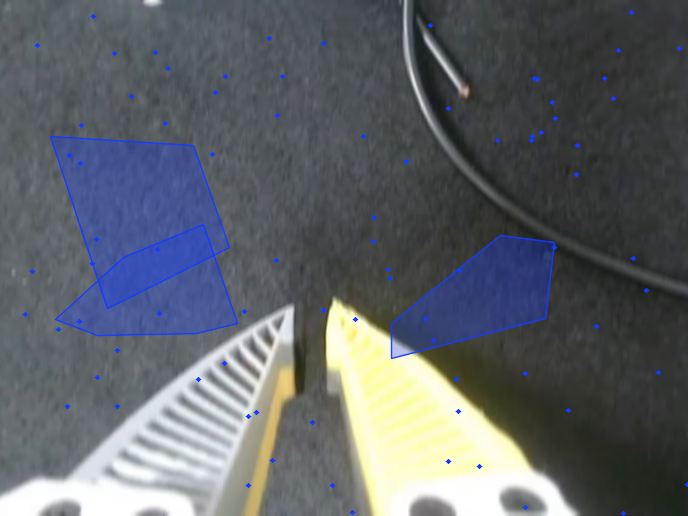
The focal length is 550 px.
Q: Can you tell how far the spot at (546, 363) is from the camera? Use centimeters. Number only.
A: 13.2
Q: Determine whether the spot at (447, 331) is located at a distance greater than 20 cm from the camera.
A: no
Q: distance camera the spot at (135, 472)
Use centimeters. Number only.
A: 8.0
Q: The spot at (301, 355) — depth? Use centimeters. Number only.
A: 13.2
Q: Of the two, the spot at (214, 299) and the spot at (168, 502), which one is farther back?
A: spot at (214, 299)
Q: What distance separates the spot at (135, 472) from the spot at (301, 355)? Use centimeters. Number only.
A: 5.6
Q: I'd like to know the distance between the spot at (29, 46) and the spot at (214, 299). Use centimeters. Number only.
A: 9.1
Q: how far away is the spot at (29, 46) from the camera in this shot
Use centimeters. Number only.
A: 15.3
